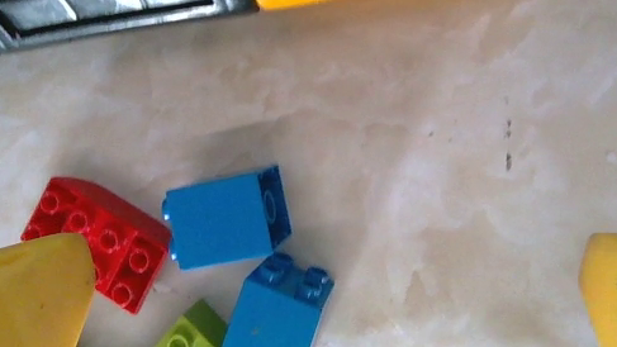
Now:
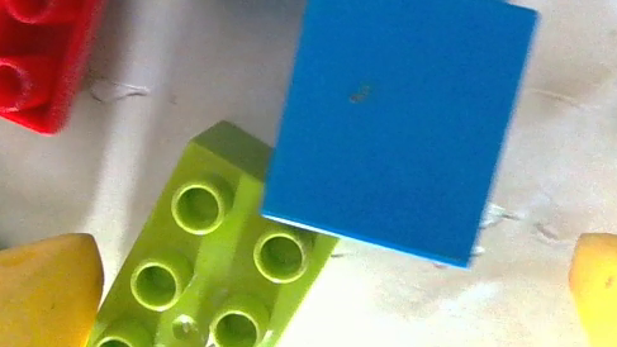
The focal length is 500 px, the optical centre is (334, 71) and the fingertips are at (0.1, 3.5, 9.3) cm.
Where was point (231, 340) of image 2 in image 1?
out of view
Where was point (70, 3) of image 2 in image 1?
[154, 263]
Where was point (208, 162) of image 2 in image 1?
[185, 326]
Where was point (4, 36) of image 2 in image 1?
[124, 273]
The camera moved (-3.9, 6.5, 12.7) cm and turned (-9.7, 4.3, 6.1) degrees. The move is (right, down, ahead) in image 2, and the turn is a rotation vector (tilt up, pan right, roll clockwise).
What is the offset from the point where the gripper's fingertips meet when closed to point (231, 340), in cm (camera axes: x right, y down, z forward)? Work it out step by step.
In image 1: out of view, so can't triangulate
Estimated depth ≈ 8.5 cm
Right of the camera = (x - centre x) * depth / focal length = (231 - 334) * 8.5 / 500 = -1.8 cm
Down from the camera = (y - centre y) * depth / focal length = (340 - 71) * 8.5 / 500 = 4.6 cm
From the fingertips = (right, down, depth) - fingertips = (-1.8, 4.6, 8.5) - (0.1, 3.5, 9.3) = (-1.9, 1.1, -0.8) cm
Between the fingers? yes
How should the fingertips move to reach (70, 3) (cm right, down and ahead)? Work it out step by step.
In image 1: (154, 263)
Lens distortion: small
Corrected for the turn = (154, 263) rotated by (9.7, -4.3, -6.1) degrees = (138, 194)
Disparity in y = 194 - 3 = 191 px
Pixels from centre = 194 - 71 = 123 px
Depth = (focal length * move down - pixels from centre * move ahead) / disparity = (500 * 6.5 - 123 * 12.7) / 191 = (3250 - 1562.1) / 191 = 1687.9 / 191 = 8.8 cm
Right of the camera = (x - centre x) * depth / focal length = (70 - 334) * 8.8 / 500 = -4.6 cm
Down from the camera = (y - centre y) * depth / focal length = (3 - 71) * 8.8 / 500 = -1.2 cm
From the fingertips = (right, down, depth) - fingertips = (-4.6, -1.2, 8.8) - (0.1, 3.5, 9.3) = (-4.7, -4.7, -0.5) cm
Between the fingers? no
